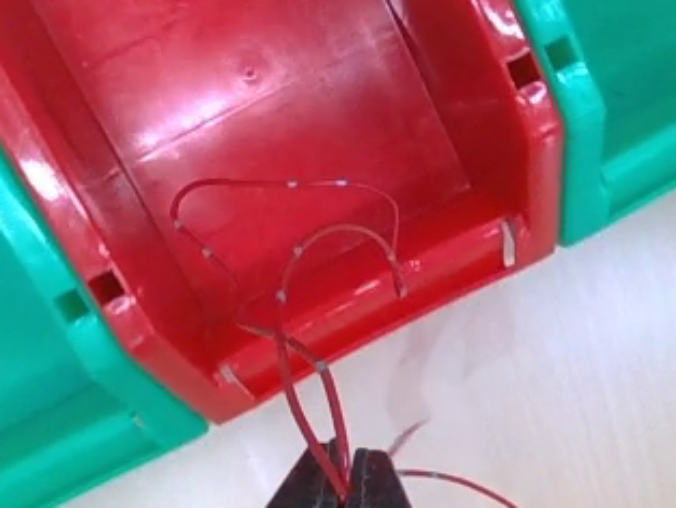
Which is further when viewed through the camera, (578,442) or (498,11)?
(578,442)

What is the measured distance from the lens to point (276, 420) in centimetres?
29.1

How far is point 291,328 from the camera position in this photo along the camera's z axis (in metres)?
0.25

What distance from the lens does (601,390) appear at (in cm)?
30.0

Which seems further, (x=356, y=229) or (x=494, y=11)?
(x=356, y=229)

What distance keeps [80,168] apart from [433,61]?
0.363 ft

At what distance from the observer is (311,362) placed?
0.25 metres

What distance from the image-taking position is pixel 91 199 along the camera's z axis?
21.4cm

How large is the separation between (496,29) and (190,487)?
0.18 metres

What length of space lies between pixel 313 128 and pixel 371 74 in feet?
0.08

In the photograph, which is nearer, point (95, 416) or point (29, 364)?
point (95, 416)

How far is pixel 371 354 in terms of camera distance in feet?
0.96

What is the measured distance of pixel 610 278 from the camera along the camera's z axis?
0.30 metres

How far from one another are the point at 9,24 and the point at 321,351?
11.9 centimetres

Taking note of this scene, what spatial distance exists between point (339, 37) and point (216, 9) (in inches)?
1.52

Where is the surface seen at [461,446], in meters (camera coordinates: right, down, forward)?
(0.045, 0.070, 0.298)

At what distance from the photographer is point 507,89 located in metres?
0.21

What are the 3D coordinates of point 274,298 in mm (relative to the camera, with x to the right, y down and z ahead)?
(-20, 15, 273)

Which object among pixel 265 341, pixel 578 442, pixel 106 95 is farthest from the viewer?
pixel 578 442

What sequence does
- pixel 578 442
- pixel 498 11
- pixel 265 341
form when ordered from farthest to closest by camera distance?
pixel 578 442, pixel 265 341, pixel 498 11

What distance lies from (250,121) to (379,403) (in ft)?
0.34

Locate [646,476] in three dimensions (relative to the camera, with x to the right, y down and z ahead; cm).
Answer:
(11.7, 8.4, 30.6)

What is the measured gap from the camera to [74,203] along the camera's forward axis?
203 millimetres
